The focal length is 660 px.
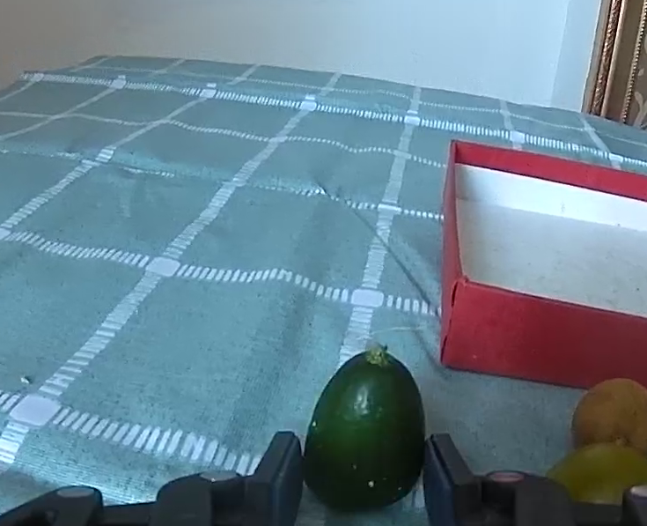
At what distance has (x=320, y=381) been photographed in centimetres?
21.3

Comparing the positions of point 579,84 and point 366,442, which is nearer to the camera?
point 366,442

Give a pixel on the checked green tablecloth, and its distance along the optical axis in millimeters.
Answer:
(49,276), 258 millimeters

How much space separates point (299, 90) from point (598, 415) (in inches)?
19.68

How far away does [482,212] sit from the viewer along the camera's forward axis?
0.36 m

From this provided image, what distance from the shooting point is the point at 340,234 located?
0.32 meters

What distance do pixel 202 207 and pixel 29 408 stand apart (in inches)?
6.75

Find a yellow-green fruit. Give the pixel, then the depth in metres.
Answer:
(599, 475), 0.141 metres

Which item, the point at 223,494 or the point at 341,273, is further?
the point at 341,273

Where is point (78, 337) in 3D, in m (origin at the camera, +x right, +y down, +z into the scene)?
(-0.087, 0.025, 0.221)

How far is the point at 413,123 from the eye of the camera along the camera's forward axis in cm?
53.8

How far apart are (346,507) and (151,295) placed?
0.437ft

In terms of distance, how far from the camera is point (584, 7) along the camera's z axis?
0.85 meters

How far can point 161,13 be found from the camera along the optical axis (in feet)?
2.78

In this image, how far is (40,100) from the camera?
51.1 centimetres

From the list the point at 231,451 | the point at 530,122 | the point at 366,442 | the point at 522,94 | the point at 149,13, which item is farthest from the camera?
the point at 522,94

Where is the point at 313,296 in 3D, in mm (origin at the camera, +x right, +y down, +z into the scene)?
(-4, 13, 263)

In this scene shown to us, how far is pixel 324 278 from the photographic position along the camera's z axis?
0.908 feet

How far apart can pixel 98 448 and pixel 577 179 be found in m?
0.31
